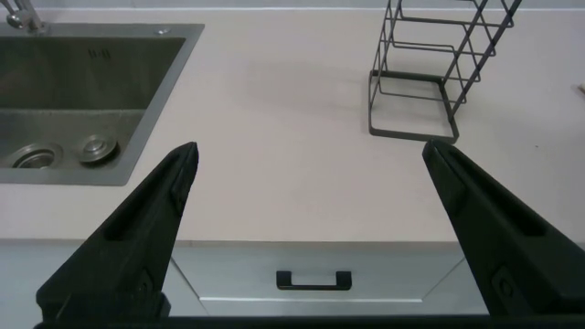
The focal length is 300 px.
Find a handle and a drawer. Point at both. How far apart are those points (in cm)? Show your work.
Handle: pixel (342, 286), depth: about 41.5 cm
Drawer: pixel (398, 270), depth: about 40.7 cm
Gap in the image plane: about 7.9 cm
Depth gap = 41.5 - 40.7 = 0.8 cm
Total distance = sqrt(gap in the image plane^2 + depth gap^2) = sqrt(7.9^2 + 0.8^2) = 7.9 cm
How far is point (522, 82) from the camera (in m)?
0.512
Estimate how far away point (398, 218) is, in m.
0.330
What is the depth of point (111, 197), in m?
0.347
